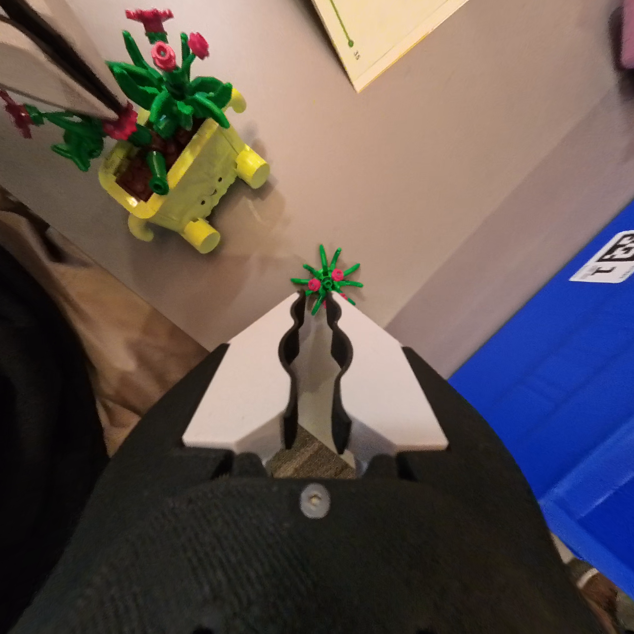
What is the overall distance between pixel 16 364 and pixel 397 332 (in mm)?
264

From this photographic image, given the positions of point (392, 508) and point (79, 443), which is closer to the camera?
point (392, 508)

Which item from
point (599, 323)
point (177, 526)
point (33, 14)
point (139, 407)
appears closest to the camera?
point (177, 526)

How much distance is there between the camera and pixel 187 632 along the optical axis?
0.120 feet

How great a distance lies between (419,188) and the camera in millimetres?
172

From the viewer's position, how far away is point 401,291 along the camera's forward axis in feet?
0.611

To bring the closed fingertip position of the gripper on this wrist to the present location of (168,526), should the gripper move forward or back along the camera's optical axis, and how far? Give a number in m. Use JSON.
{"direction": "back", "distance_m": 0.106}

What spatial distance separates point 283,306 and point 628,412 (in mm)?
138

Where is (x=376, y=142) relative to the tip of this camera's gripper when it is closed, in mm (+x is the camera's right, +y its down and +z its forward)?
(37, -94, 12)

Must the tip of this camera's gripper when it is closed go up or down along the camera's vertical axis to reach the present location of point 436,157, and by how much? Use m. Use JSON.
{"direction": "up", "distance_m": 0.087}

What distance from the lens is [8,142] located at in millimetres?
156

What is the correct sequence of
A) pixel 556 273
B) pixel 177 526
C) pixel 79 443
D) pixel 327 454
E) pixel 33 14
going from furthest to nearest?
pixel 327 454 > pixel 79 443 > pixel 556 273 > pixel 33 14 > pixel 177 526

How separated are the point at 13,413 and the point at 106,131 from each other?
194 mm

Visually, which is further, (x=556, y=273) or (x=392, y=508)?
(x=556, y=273)

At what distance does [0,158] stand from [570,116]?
13.70 inches

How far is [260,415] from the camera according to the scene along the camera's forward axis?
0.228 ft

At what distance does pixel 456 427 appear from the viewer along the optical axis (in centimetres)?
6.7

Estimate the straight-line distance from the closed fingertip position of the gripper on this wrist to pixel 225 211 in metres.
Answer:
0.081

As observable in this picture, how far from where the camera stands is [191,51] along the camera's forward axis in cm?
10.2

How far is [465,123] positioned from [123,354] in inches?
12.07

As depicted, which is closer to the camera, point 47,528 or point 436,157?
point 436,157

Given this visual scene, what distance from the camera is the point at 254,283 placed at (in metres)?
0.181

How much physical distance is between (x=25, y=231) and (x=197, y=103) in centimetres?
21.7

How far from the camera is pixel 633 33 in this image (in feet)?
0.483

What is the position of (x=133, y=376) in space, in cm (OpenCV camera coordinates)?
(-16.3, 5.3, 23.7)

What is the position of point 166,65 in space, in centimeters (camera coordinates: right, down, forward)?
(-5.4, -9.0, 9.5)

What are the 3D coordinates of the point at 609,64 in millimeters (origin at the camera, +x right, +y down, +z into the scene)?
(176, -153, 161)
